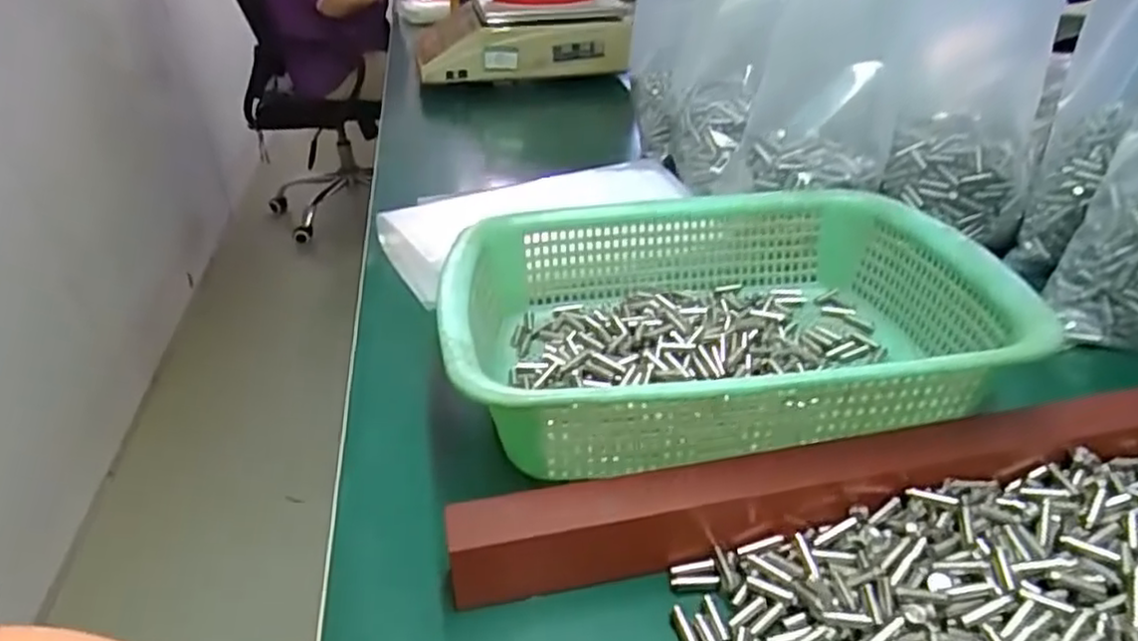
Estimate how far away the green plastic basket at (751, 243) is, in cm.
42.3
